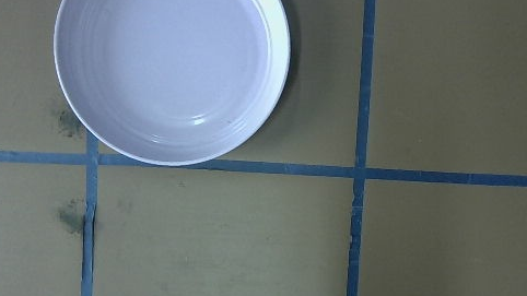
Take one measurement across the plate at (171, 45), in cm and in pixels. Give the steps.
True size ≈ 19.9 cm
Edges: (54, 46), (290, 46)
Apparent size = 290 - 54 = 236 px
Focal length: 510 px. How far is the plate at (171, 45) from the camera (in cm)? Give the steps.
Depth = focal length * true size / apparent size = 510 * 19.9 / 236 = 43.0 cm
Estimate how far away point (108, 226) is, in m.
0.456
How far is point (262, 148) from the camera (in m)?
0.452
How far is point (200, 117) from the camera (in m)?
0.449
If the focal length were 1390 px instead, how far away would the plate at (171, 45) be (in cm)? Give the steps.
Depth = focal length * true size / apparent size = 1390 * 19.9 / 236 = 117.2 cm
